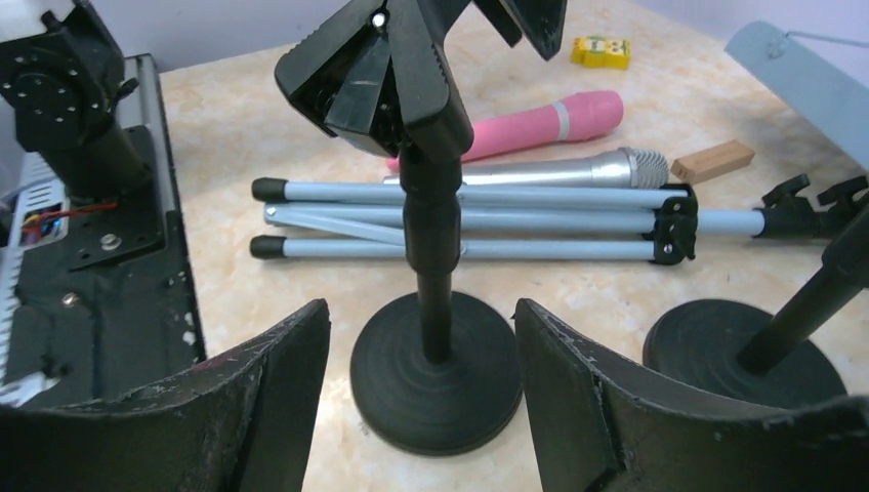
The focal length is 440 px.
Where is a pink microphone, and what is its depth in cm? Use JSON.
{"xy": [580, 117], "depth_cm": 42.1}
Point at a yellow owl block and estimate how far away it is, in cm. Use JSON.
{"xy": [598, 51], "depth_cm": 54.6}
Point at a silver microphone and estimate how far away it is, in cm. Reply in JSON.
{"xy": [623, 168], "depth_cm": 35.2}
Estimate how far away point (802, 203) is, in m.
0.330
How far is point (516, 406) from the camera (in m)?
0.258
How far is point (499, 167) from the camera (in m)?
0.373
